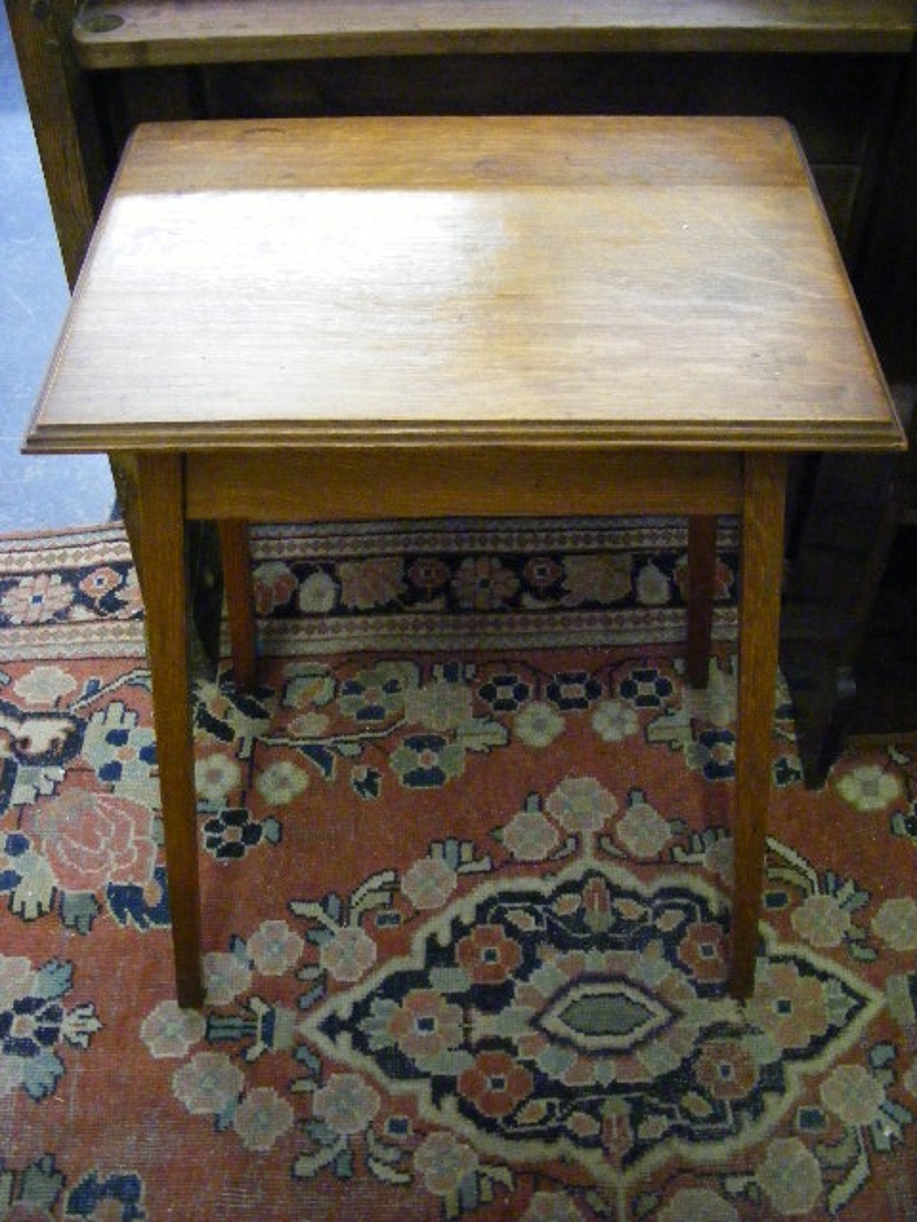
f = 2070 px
Range to the table apron in metres?
The camera is 1.7m from the table apron.
Kindly provide the distance between the table leg at (x=170, y=699) and the spot at pixel (x=71, y=846). Report lengths in metres.
Roughly 0.4m.
Is the spot at pixel (x=71, y=846) or is the spot at pixel (x=879, y=428) the farther one from the camera?
The more distant is the spot at pixel (x=71, y=846).
distance camera the table leg at (x=170, y=699)
Report lengths in metres.
Roughly 1.8m from the viewpoint.
What's the distance to the spot at pixel (x=398, y=846) from the camera position in metres?
About 2.2m from the camera.
